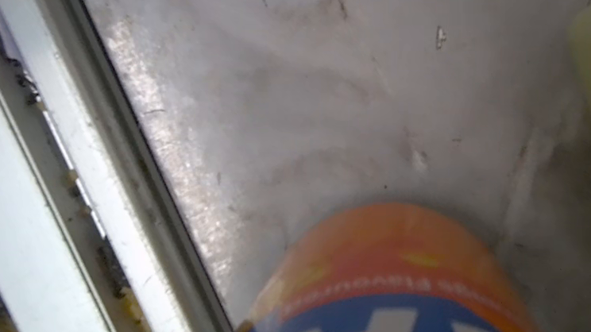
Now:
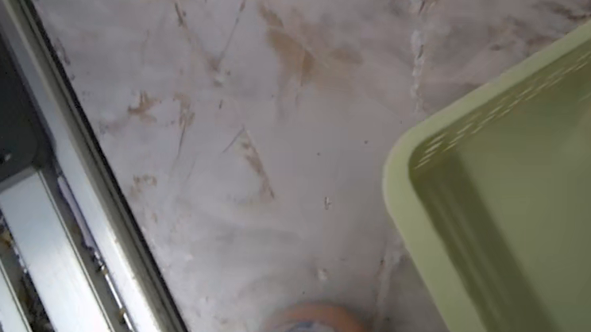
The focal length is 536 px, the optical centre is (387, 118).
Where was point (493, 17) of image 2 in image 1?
out of view
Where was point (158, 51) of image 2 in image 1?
out of view
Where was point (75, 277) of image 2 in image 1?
out of view
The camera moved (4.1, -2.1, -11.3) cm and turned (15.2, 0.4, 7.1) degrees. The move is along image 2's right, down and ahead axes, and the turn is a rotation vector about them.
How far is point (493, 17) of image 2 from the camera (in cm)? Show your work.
Match in image 1: out of view, so can't triangulate
Depth by eye ≈ 28.2 cm
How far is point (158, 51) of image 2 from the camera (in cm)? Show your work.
Match in image 1: out of view, so can't triangulate
Depth by eye ≈ 26.5 cm
